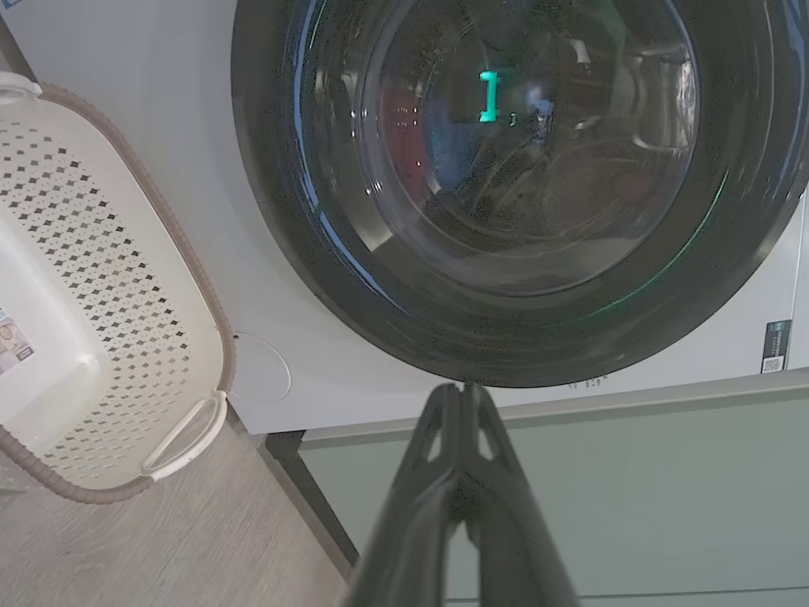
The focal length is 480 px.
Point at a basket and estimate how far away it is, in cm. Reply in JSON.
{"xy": [40, 350], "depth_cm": 44.8}
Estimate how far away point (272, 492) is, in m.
0.766
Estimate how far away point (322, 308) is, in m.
0.549
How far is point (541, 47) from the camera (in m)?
0.406
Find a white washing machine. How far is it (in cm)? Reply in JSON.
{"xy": [560, 199], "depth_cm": 46.7}
